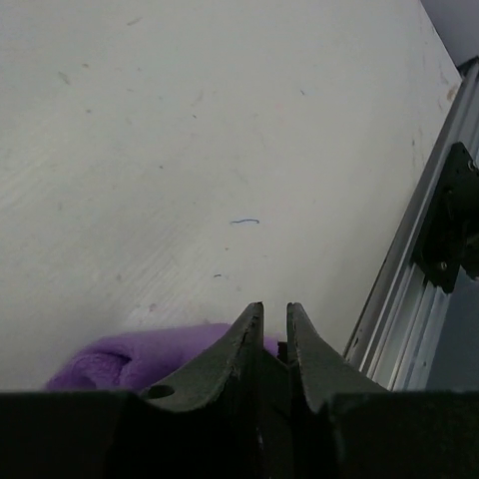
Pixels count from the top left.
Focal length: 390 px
Input: How much left-right adjustment before the fingers are lined up with the purple cloth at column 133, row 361 (centimeters)?
Output: Left: 7 centimetres.
